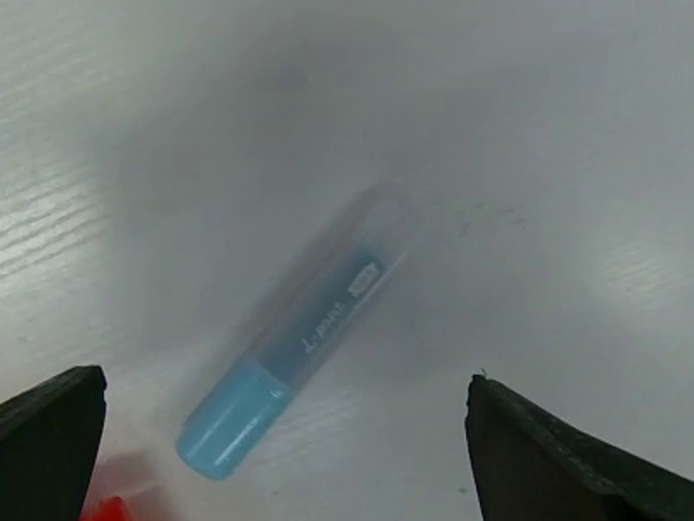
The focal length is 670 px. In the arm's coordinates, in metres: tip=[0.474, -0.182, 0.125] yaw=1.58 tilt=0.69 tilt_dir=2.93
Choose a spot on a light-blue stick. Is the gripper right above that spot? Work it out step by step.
Light-blue stick: pixel (295, 339)
Going straight down, the gripper lands at: (245, 305)
Error right in the picture ≈ 0.016 m
Error up in the picture ≈ -0.010 m
Picture right, in the arm's axes = (cos(yaw), sin(yaw)) = (cos(1.58), sin(1.58)) = (-0.009, 1.000)
Picture up, in the arm's axes = (-sin(yaw), cos(yaw)) = (-1.000, -0.009)
Move = error right * picture right + error up * picture up = 0.016 * (-0.009, 1.000) + (-0.010) * (-1.000, -0.009) = (0.010, 0.016) m
New position = tip + move = (0.474, -0.182) + (0.010, 0.016) = (0.484, -0.166) m
Length of the move = sqrt(0.010^2 + 0.016^2) = 0.019 m
Lined up (within 0.02 m)? 0.019 < 0.02, so yes
